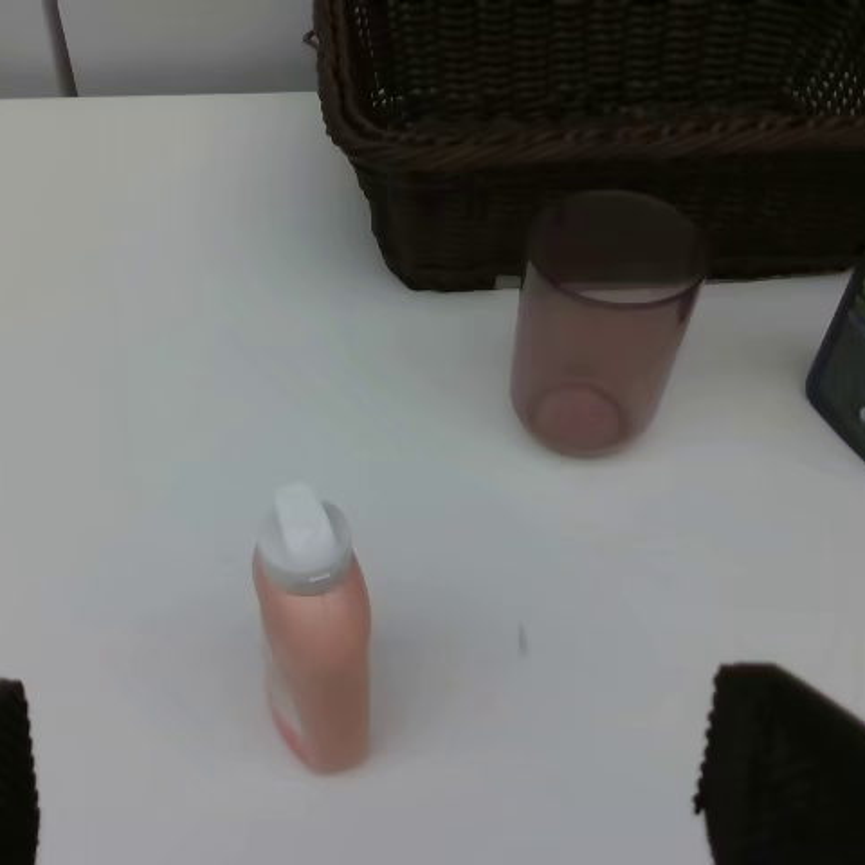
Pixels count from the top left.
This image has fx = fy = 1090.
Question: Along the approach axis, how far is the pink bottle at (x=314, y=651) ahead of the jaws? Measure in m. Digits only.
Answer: 0.169

